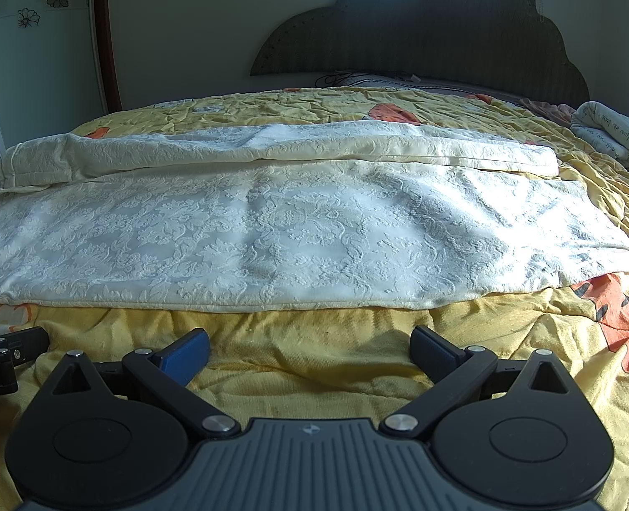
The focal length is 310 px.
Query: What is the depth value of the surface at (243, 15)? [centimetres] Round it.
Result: ~105 centimetres
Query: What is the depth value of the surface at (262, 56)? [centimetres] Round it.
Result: ~116 centimetres
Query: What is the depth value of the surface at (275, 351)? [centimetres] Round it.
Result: ~13 centimetres
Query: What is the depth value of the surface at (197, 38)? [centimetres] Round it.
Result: ~109 centimetres
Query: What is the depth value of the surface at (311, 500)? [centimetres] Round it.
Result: ~4 centimetres
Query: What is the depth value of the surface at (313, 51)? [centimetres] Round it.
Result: ~115 centimetres
